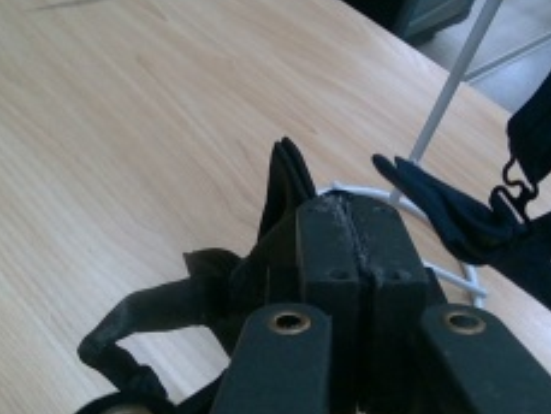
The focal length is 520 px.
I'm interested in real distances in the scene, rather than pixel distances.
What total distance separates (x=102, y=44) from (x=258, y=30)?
138mm

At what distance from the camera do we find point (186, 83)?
40.0 centimetres

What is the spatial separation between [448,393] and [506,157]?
39.7 cm

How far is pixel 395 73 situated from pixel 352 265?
418 mm

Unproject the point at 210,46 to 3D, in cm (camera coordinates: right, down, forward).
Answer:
(-5.3, -13.2, 43.7)

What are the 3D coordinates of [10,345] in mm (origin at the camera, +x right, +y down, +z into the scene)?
(-122, 64, 245)

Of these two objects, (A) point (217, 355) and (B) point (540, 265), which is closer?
(B) point (540, 265)

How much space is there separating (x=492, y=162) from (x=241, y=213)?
0.701 feet

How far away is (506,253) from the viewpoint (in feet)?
0.614

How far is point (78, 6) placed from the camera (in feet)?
1.456

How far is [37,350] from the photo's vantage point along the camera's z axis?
0.805ft

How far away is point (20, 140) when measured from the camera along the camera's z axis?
0.329 meters

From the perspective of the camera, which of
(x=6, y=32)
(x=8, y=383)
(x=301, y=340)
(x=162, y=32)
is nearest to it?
(x=301, y=340)

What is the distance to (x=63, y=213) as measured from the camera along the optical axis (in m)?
0.299

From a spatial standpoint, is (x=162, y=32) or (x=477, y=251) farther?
(x=162, y=32)

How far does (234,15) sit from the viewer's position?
482mm

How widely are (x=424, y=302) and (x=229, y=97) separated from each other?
0.338 m

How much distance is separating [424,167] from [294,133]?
100 millimetres

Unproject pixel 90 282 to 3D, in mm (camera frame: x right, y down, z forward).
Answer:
(-95, 39, 273)

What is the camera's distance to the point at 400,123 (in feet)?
1.369

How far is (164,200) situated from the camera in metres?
0.318

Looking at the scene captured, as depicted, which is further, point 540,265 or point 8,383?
point 8,383

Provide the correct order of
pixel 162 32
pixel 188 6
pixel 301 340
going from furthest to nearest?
pixel 188 6, pixel 162 32, pixel 301 340
